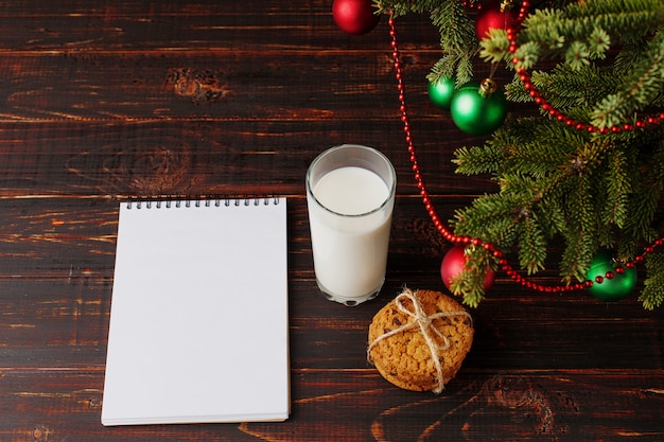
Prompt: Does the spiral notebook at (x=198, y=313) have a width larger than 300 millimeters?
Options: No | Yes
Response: No

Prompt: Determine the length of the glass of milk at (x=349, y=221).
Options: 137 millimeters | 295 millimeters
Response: 137 millimeters

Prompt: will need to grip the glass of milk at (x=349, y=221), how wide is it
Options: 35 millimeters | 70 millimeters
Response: 70 millimeters

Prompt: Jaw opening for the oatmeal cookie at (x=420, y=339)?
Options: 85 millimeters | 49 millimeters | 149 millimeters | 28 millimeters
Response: 85 millimeters

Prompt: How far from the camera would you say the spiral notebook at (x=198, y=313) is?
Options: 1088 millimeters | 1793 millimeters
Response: 1088 millimeters

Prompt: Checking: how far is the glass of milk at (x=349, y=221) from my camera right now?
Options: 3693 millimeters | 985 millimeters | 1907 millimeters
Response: 985 millimeters

